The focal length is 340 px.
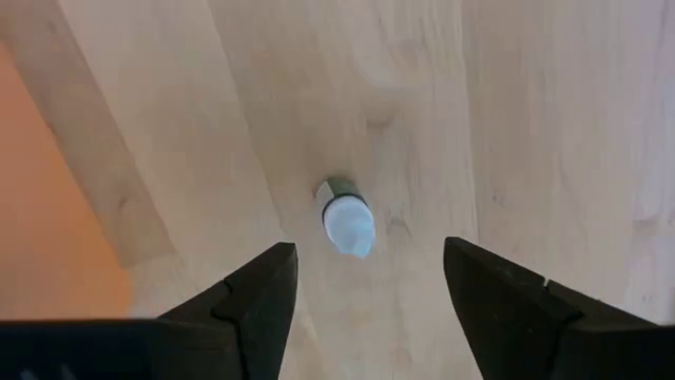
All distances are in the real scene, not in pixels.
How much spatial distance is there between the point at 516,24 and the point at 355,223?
105 mm

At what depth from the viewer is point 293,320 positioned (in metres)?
0.167

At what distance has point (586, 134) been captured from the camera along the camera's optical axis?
160mm

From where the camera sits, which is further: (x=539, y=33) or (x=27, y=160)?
(x=539, y=33)

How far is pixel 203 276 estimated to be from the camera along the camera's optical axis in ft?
0.494

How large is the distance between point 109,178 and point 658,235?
277mm

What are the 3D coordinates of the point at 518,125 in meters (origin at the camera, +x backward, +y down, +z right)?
(-0.153, -0.030, 0.081)

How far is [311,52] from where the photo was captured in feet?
0.422

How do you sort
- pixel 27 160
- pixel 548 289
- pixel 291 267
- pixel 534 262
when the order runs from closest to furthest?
pixel 548 289 < pixel 291 267 < pixel 27 160 < pixel 534 262

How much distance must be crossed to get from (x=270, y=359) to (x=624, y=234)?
20.5 centimetres

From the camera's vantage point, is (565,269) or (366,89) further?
(565,269)

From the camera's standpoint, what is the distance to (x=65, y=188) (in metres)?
0.126

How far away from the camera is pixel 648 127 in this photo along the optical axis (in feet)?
0.539

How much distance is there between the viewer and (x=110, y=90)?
0.396 feet

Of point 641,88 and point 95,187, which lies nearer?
point 95,187

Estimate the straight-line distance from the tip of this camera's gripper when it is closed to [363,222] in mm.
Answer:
13

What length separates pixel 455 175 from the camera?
0.156m

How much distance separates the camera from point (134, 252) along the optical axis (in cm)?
14.2

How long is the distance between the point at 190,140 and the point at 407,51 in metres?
0.092

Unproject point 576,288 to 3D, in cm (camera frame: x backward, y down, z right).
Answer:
(-19.2, 5.6, 13.6)

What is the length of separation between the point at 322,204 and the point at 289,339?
3.00 inches

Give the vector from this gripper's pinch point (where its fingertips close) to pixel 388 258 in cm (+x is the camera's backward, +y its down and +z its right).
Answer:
(-5.5, 1.4, 1.3)

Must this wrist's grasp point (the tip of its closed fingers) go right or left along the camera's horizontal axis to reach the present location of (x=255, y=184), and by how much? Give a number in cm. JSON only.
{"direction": "left", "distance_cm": 4.5}

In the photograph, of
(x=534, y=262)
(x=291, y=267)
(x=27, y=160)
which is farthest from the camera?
(x=534, y=262)

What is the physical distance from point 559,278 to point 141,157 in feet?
0.708

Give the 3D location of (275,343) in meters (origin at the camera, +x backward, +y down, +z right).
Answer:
(-0.080, 0.036, -0.015)

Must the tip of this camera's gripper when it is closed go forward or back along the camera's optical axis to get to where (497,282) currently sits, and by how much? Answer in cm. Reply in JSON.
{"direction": "back", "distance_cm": 3.3}
